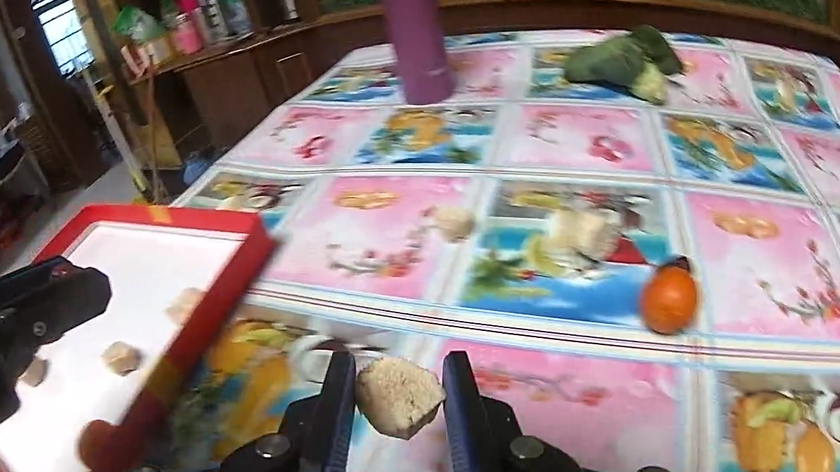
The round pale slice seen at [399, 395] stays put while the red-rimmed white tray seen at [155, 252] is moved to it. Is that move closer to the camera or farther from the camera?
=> Closer.
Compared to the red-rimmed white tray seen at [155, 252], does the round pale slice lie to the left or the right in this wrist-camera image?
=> Right.
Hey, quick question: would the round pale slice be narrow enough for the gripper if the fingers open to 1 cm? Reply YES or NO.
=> NO.
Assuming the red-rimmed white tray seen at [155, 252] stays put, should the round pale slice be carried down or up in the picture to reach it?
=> Up.
